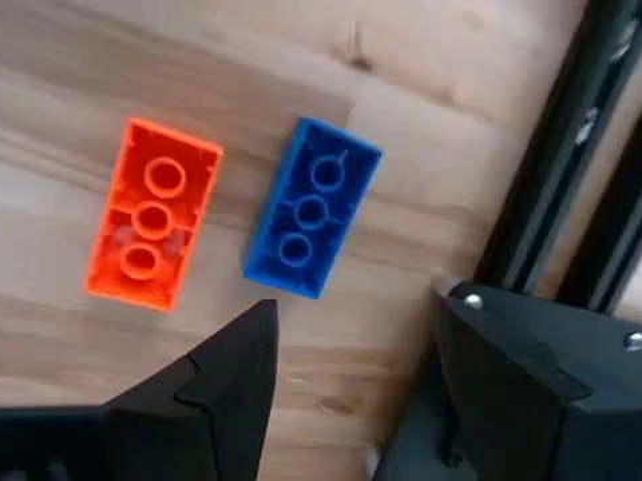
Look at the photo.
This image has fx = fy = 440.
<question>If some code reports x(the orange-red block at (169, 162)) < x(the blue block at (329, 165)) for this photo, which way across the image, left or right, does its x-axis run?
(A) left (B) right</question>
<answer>B</answer>
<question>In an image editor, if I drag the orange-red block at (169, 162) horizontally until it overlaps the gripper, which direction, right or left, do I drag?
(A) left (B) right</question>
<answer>B</answer>
